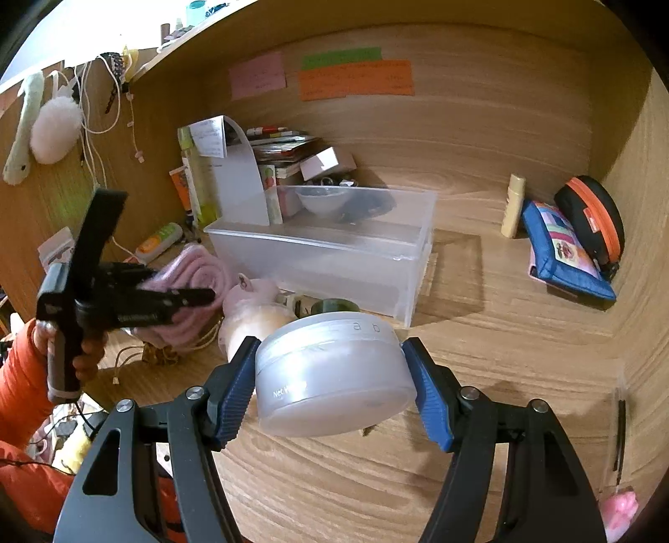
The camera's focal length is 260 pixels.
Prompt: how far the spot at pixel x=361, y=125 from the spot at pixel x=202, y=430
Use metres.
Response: About 0.467 metres.

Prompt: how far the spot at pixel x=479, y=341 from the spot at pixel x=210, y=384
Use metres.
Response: About 0.224 metres.

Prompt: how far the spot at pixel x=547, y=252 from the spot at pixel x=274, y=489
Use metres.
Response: About 0.338 metres.

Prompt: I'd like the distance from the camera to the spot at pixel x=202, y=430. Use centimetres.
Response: About 6.1 centimetres.

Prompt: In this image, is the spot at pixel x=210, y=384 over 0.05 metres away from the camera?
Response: Yes.

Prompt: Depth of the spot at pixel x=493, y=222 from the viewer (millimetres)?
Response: About 382 millimetres.

